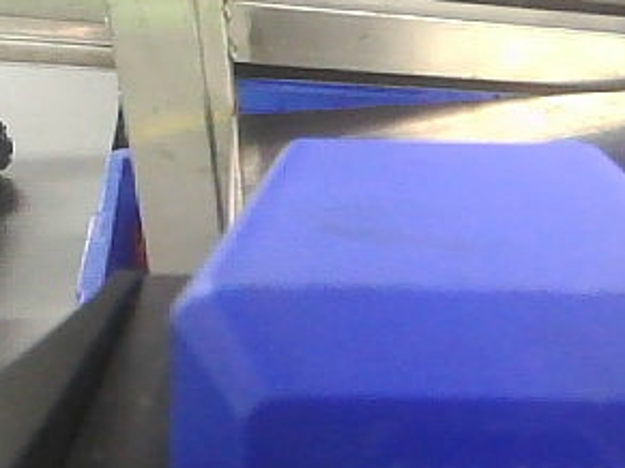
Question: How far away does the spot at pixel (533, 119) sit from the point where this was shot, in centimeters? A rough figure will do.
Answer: The spot at pixel (533, 119) sits about 63 centimeters away.

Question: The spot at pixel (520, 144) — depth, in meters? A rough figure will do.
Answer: 0.12 meters, roughly.

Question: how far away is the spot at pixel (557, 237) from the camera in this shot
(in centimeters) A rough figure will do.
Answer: Roughly 9 centimeters.

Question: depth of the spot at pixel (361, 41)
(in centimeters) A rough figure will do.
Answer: The camera is 62 centimeters from the spot at pixel (361, 41).

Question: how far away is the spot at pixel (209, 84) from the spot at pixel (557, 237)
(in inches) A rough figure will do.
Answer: Just about 21 inches.

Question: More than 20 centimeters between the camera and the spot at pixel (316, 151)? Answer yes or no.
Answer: no

